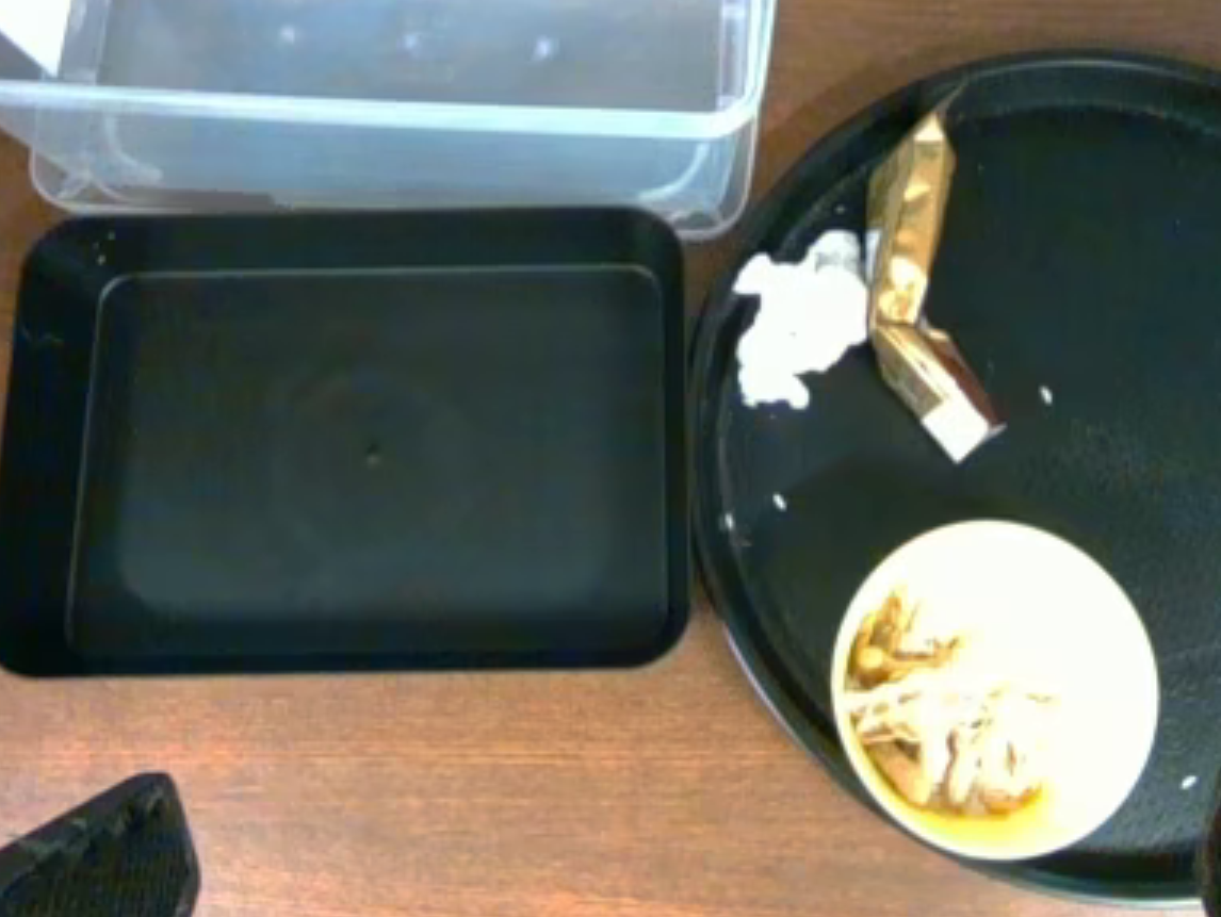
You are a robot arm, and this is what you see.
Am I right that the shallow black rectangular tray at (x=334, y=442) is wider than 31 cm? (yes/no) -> no
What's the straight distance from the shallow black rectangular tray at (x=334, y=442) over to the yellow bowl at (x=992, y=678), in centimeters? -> About 29.1 cm.
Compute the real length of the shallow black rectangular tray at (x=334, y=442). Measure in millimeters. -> I'd guess 272 mm.
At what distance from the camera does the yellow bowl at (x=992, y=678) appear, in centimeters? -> It's about 41.4 cm away.
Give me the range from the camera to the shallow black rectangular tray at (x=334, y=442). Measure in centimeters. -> It's roughly 44.4 cm from the lens.
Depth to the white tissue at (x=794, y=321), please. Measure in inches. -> 17.2 in.
